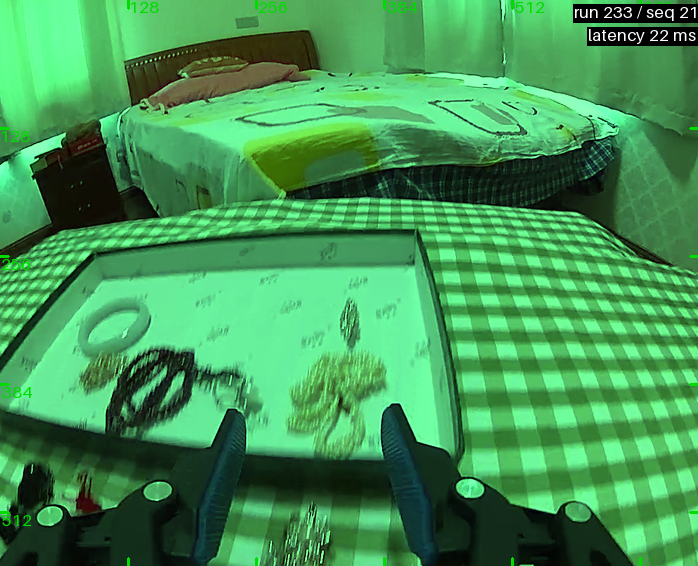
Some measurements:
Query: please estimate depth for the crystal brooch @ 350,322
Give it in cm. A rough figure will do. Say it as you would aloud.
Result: Twenty-seven centimetres
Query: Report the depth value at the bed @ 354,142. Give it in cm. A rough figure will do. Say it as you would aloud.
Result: Fifty-seven centimetres
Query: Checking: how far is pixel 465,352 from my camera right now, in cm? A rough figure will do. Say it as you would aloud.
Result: Twenty-four centimetres
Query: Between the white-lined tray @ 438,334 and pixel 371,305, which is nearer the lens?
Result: The white-lined tray @ 438,334
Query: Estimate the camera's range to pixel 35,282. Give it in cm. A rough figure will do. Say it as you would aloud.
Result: Thirty-seven centimetres
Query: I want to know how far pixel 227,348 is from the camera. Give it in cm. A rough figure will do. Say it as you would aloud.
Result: Twenty-five centimetres
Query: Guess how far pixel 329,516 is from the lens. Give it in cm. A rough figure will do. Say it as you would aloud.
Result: Fifteen centimetres
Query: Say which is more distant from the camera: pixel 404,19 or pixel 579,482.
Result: Pixel 404,19
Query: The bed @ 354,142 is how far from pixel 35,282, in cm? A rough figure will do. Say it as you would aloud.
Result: Fifty-one centimetres
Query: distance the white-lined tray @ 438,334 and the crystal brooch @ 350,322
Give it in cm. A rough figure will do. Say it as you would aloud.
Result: Seven centimetres
